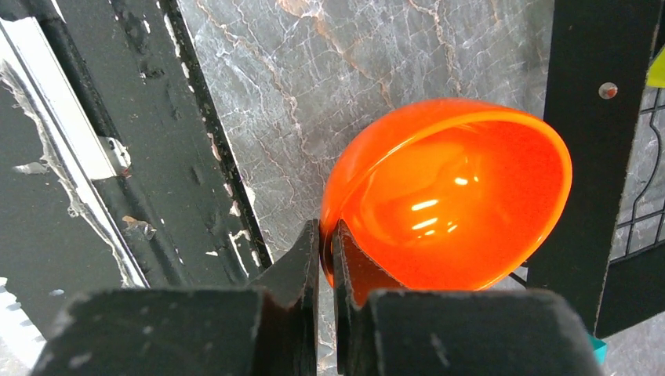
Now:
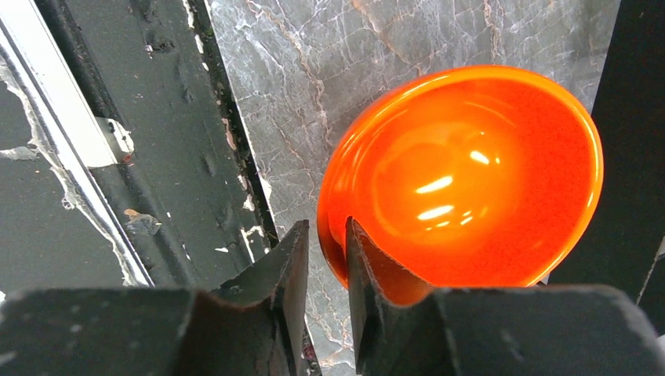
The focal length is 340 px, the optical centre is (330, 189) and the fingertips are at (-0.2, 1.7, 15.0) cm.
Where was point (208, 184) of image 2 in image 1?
[198, 192]
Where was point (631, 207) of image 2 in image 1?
[587, 198]
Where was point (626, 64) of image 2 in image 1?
[565, 71]
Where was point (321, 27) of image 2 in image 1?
[291, 51]
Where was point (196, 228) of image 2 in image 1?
[187, 233]
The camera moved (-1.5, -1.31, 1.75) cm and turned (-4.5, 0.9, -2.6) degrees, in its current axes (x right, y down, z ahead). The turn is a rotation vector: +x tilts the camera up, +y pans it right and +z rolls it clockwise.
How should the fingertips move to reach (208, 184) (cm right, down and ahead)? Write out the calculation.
In image 1: (198, 192)
Lens distortion: small
With the camera's turn undone = (198, 192) rotated by (4.5, -0.9, 2.6) degrees = (192, 159)
Parallax in y = 159 − 184 = -25 px
Pixels from centre = 159 − 189 = -30 px
Depth = (focal length × move down − pixels from centre × move ahead) / parallax = (340 × (-1.31) − (-30) × 1.75) / (-25) = (-445.4 − (-52.5)) / (-25) = -392.9 / (-25) = 15.7 cm
Right of the camera = (x − centre x) × depth / focal length = (208 − 330) × 15.7 / 340 = -5.6 cm
Down from the camera = (y − centre y) × depth / focal length = (184 − 189) × 15.7 / 340 = -0.2 cm
Offset = (right, down, depth) − fingertips = (-5.6, -0.2, 15.7) − (-0.2, 1.7, 15.0) = (-5.4, -1.9, 0.7) cm
Would the fingertips close on that exact spot? no
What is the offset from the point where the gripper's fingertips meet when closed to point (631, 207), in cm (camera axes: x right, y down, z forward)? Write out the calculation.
In image 1: (587, 198)
Lens distortion: small
With the camera's turn undone = (587, 198) rotated by (4.5, -0.9, 2.6) degrees = (579, 183)
Parallax in x = 579 − 631 = -52 px
Pixels from centre = 579 − 330 = 249 px
Depth = (focal length × move right − pixels from centre × move ahead) / parallax = (340 × (-1.5) − 249 × 1.75) / (-52) = (-510 − 435.75) / (-52) = -945.75 / (-52) = 18.2 cm
Right of the camera ≈ 16.3 cm
Down from the camera ≈ 1.0 cm
Offset = (right, down, depth) − fingertips = (16.3, 1.0, 18.2) − (-0.2, 1.7, 15.0) = (16.5, -0.7, 3.2) cm
Would the fingertips close on that exact spot? no
